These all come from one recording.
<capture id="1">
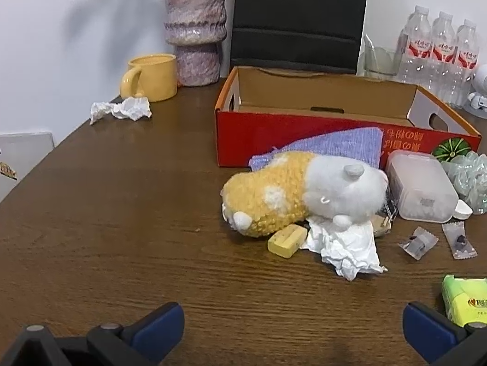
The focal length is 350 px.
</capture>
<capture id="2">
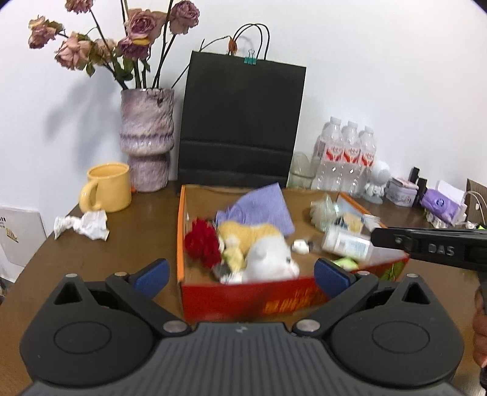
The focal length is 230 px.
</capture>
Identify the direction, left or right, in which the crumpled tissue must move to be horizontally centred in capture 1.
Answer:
left
